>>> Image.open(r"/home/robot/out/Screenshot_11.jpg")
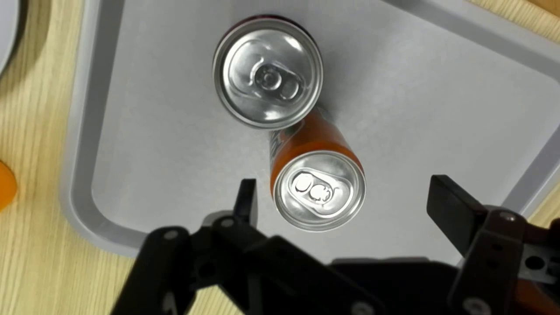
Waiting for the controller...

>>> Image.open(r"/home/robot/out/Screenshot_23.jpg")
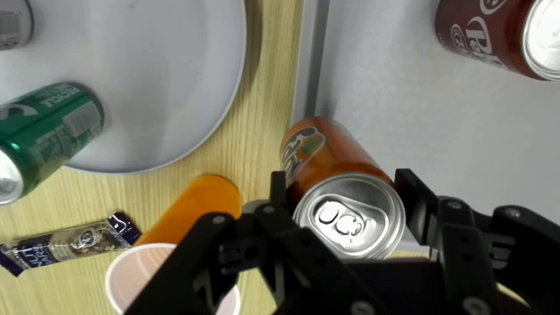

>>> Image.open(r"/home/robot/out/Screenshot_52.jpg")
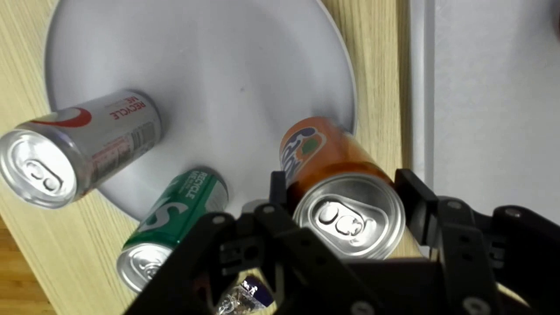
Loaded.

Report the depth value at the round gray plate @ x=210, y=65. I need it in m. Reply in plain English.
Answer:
From where the picture was taken, the round gray plate @ x=210, y=65 is about 0.262 m away.
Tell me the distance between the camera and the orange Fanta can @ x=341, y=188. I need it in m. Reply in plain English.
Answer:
In camera coordinates, the orange Fanta can @ x=341, y=188 has a depth of 0.144 m.
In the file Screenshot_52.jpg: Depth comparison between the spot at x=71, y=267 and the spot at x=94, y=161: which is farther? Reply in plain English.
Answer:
Between the spot at x=71, y=267 and the spot at x=94, y=161, the one lying at greater depth is the spot at x=71, y=267.
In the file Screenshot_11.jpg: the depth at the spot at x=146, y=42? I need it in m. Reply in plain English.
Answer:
The spot at x=146, y=42 is at a depth of 0.243 m.
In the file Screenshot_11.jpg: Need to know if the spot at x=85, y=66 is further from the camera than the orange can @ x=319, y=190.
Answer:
Yes.
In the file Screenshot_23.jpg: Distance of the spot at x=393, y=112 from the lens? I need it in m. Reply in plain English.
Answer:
The distance from the camera to the spot at x=393, y=112 is 0.277 m.
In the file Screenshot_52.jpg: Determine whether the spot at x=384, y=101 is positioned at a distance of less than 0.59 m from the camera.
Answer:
Yes.
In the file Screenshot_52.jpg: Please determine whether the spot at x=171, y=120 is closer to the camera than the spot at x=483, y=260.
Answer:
No.
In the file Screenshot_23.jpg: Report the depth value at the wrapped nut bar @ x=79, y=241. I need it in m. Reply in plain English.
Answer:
The image puts the wrapped nut bar @ x=79, y=241 at a depth of 0.332 m.
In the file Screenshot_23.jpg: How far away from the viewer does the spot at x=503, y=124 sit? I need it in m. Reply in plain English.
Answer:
The spot at x=503, y=124 has a depth from the camera of 0.278 m.
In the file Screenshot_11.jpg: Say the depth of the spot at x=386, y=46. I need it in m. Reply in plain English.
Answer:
In camera coordinates, the spot at x=386, y=46 has a depth of 0.252 m.
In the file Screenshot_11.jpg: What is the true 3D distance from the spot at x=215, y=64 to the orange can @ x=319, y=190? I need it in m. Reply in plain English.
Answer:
Going straight from the spot at x=215, y=64 to the orange can @ x=319, y=190 covers 0.089 m.
